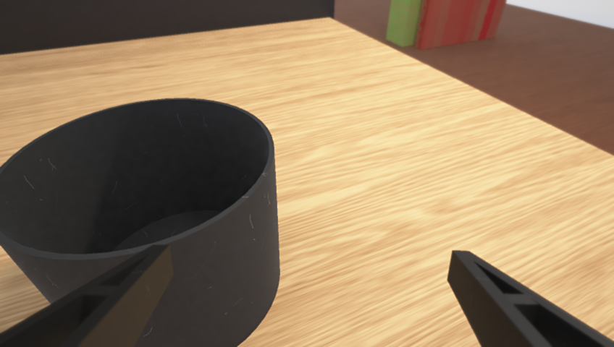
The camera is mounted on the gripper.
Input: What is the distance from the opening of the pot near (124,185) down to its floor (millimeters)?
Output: about 91 mm
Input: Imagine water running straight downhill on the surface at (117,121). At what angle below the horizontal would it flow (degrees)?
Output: about 89 deg
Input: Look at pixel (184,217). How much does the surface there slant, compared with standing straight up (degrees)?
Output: about 90 deg
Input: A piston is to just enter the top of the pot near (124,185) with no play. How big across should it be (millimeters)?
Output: about 117 mm
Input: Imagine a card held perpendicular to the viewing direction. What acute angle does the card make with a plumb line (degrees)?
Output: about 38 deg
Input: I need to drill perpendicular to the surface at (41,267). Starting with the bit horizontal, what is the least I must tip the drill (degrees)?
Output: about 0 deg
